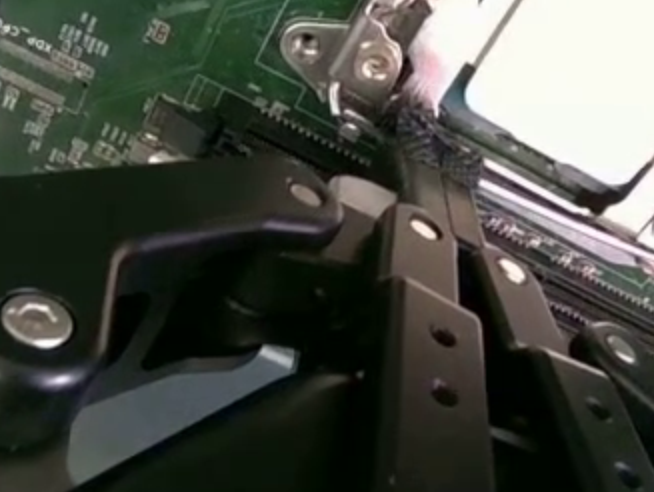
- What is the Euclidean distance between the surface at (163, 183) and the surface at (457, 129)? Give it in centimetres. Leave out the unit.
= 7.0
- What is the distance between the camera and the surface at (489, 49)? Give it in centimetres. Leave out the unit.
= 13.8
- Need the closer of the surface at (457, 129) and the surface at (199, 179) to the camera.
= surface at (199, 179)
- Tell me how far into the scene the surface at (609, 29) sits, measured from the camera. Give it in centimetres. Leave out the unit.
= 13.4
